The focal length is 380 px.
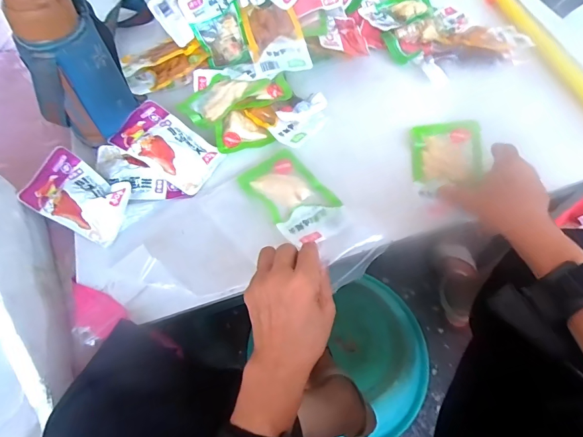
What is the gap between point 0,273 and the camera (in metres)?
0.365

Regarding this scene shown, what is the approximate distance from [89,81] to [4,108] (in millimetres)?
343

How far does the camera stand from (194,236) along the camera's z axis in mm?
442

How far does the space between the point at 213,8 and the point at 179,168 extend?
0.269 meters

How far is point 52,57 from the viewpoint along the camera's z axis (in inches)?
15.66

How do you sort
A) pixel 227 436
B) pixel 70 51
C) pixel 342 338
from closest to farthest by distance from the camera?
pixel 227 436
pixel 70 51
pixel 342 338

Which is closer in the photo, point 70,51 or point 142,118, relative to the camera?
point 70,51

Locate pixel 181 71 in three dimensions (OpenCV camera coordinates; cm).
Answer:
(-16.8, -22.6, 57.8)

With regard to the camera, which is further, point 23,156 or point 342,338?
point 342,338

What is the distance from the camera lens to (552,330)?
341 millimetres

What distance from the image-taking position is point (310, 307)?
0.318 metres

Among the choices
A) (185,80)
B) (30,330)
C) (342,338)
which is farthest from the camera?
(342,338)

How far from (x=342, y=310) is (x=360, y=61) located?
1.414ft

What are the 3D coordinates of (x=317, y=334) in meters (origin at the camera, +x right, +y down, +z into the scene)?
(0.022, 0.099, 0.324)

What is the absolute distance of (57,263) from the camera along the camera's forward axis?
18.87 inches

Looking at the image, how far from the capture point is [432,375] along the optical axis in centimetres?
79.6

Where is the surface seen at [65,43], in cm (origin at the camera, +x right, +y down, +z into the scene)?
(-24.0, -18.6, 40.1)

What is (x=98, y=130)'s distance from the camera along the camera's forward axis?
0.482 metres

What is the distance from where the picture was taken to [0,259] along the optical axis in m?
0.374

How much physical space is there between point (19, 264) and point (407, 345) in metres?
0.642

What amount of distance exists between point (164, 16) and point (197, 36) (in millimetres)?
54

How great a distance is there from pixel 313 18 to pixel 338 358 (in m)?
0.576

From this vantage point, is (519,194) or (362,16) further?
(362,16)
